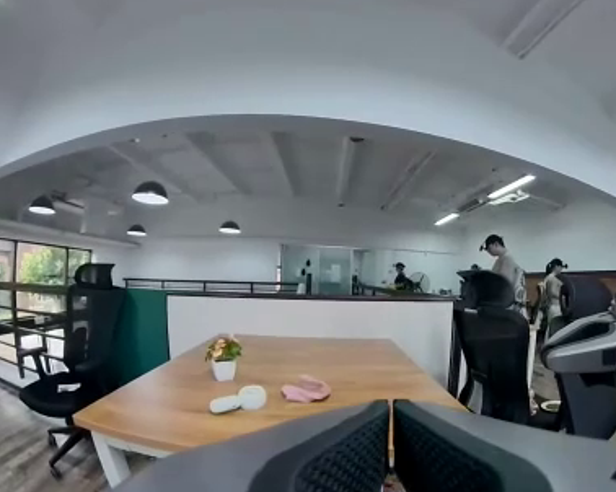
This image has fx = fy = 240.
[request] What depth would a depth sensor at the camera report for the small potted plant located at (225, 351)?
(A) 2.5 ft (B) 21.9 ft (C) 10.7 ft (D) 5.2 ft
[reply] (A) 2.5 ft
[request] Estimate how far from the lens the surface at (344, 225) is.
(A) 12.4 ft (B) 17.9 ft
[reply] (B) 17.9 ft
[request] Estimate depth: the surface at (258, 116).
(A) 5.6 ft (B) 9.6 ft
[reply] (A) 5.6 ft
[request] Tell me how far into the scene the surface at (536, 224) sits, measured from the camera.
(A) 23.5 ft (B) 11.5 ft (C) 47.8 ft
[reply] (B) 11.5 ft
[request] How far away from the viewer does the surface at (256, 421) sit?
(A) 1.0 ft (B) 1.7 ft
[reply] (B) 1.7 ft
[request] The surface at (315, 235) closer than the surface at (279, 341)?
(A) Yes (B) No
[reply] (B) No
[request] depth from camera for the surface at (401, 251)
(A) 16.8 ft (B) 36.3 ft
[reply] (A) 16.8 ft
